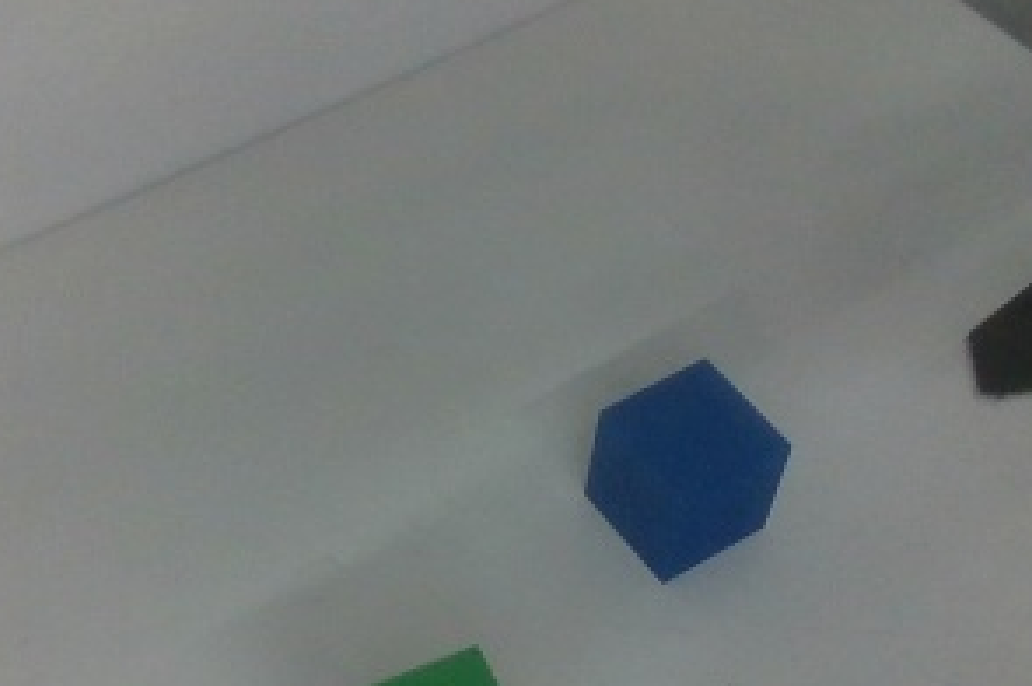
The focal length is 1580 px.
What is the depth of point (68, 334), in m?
0.65
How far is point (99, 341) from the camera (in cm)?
65.3
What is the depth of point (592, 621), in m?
0.57
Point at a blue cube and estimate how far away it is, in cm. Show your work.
Location: (690, 456)
Opposite edges: (614, 527), (754, 406)
Size in pixels = sqrt((754 - 614)^2 + (527 - 406)^2) = 185 px
Actual size ≈ 6.9 cm
Depth = focal length * actual size / size in pixels = 1580 * 6.9 / 185 = 58.9 cm
